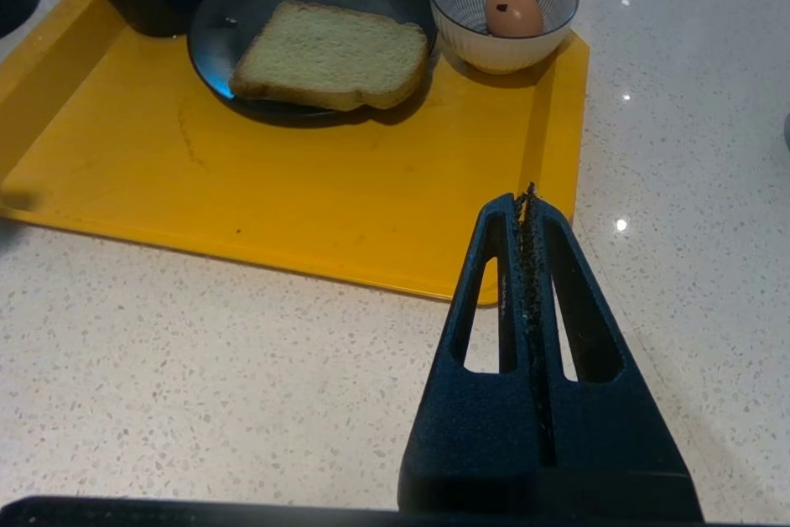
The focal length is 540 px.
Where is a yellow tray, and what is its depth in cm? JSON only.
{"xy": [108, 152], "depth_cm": 39.1}
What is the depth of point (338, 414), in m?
0.302
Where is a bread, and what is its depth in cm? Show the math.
Position in the image: (332, 57)
Edges: (249, 46), (425, 69)
Size in pixels = √((425 − 249)² + (69 − 46)²) = 177 px
True size ≈ 14.0 cm
Depth = focal length × true size ÷ size in pixels = 540 × 14.0 ÷ 177 = 42.7 cm
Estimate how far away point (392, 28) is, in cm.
42.8
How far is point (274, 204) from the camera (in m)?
0.373
